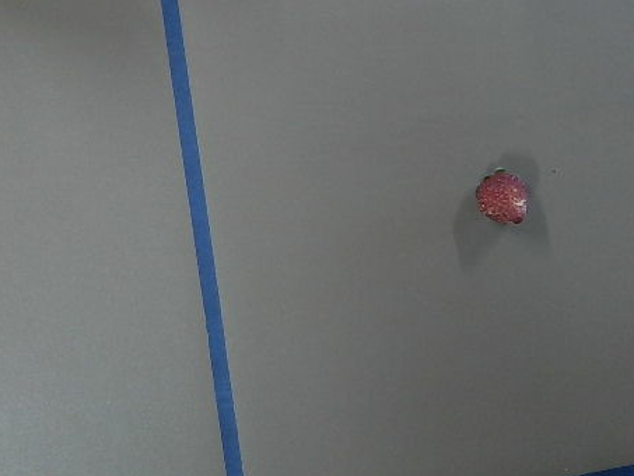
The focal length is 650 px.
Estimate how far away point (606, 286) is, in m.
0.420
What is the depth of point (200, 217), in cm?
39.0
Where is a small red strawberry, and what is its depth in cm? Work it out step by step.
Position in the image: (503, 196)
Edge pixels: (502, 170), (502, 223)
Apparent span = 223 - 170 = 53 px
Real span ≈ 3.2 cm
Distance from the camera = focal length · real span / apparent span = 650 · 3.2 / 53 = 39.2 cm
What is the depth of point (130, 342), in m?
0.387
